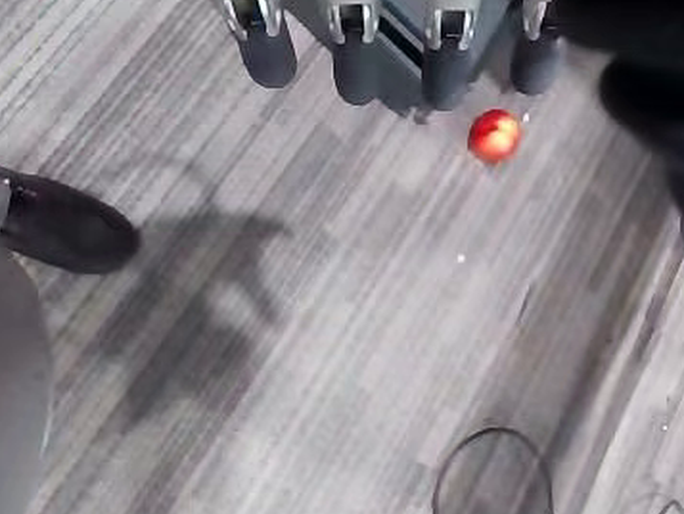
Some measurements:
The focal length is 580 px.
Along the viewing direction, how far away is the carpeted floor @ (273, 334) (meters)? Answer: Roughly 0.637m
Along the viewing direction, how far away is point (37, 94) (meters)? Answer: Roughly 0.565m
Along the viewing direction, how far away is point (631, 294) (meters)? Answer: Roughly 0.791m
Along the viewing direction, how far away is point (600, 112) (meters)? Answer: Roughly 0.765m
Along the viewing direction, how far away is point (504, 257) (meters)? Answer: Roughly 0.722m
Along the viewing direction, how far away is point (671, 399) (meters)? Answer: Roughly 0.822m
